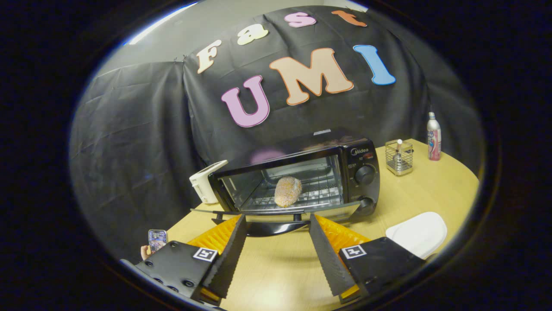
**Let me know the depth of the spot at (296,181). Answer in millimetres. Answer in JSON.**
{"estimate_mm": 303}

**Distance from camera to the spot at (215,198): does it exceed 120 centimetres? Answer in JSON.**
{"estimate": false}

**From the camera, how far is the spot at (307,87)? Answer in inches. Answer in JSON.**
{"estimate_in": 22.8}

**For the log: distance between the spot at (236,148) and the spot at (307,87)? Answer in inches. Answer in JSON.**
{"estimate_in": 22.7}

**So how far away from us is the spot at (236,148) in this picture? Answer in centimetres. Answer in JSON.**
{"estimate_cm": 85.1}

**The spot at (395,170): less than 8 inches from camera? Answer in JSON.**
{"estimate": false}

